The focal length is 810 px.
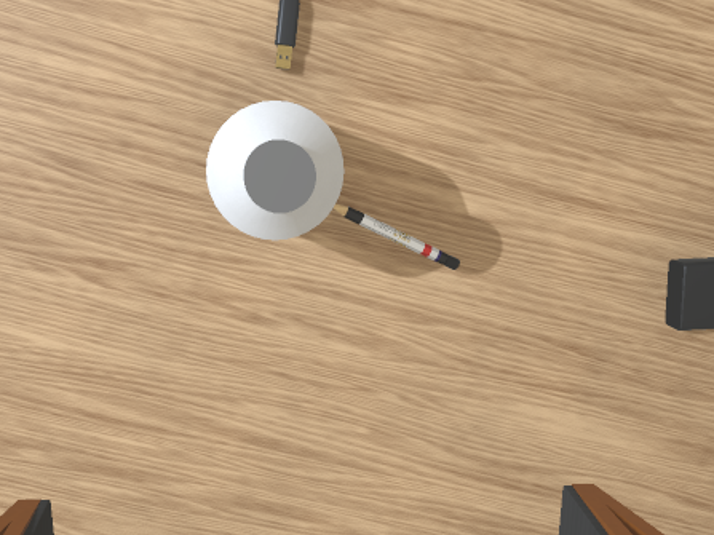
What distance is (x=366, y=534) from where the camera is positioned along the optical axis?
0.513 m

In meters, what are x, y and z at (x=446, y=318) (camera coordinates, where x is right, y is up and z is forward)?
(0.053, -0.031, 0.496)

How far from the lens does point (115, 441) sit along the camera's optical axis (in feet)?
1.572

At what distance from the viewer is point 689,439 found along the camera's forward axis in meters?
0.533

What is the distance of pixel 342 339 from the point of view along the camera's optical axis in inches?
19.24

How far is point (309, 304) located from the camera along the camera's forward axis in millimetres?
482

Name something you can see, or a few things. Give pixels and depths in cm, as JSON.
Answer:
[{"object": "bottle", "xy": [275, 170], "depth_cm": 33.6}, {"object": "plug", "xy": [286, 27], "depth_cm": 44.3}, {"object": "pencil", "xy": [398, 237], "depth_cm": 47.6}]

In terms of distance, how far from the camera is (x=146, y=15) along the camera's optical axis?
0.442m

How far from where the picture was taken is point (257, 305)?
1.567 ft

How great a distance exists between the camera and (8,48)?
0.434m

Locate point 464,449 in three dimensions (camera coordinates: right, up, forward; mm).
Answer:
(66, -114, 512)
